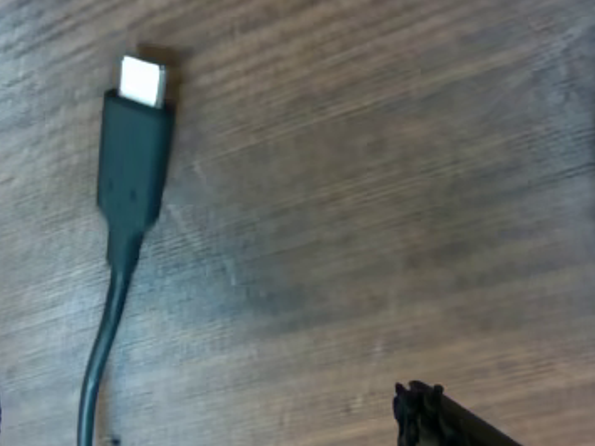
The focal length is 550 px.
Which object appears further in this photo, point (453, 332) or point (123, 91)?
point (453, 332)

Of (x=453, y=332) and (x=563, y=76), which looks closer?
(x=563, y=76)

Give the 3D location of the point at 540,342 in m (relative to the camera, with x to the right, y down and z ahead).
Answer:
(0.050, 0.025, 0.124)

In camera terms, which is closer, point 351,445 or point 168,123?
point 168,123

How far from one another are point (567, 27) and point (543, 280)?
0.160 ft

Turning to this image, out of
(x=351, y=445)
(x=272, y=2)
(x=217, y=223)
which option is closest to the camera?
(x=272, y=2)

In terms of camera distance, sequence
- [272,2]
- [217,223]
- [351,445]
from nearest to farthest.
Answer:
[272,2] < [217,223] < [351,445]

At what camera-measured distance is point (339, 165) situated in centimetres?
9.9

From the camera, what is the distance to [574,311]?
12.0 cm

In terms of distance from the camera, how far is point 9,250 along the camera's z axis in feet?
0.341

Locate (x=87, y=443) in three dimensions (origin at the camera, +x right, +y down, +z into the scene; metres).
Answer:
(-0.054, 0.057, 0.134)

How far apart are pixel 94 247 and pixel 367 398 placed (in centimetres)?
7.2

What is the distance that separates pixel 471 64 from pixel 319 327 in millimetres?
60

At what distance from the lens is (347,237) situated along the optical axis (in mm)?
107

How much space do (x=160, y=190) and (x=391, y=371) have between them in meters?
0.067

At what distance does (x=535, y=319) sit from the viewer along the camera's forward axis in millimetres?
121

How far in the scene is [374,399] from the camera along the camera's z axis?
0.433 feet

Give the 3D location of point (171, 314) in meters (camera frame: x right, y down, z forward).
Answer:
(-0.027, 0.020, 0.115)

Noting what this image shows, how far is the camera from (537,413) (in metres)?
0.136

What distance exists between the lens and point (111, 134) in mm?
88

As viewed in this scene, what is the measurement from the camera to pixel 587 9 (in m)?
0.088

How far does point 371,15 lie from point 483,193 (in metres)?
0.039

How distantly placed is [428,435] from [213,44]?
70mm
